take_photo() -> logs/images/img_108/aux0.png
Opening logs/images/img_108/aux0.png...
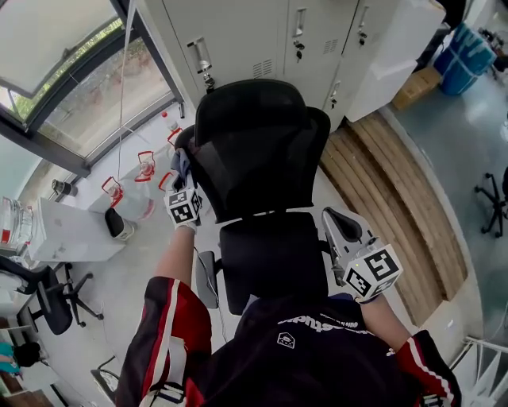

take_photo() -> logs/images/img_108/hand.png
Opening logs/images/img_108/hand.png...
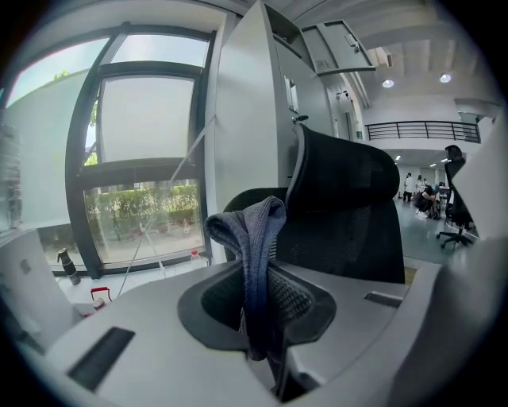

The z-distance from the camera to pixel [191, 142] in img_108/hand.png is 81.6cm.
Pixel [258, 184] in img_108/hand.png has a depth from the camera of 29.2cm.
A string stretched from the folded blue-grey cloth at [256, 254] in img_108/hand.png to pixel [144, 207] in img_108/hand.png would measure 95.1cm.
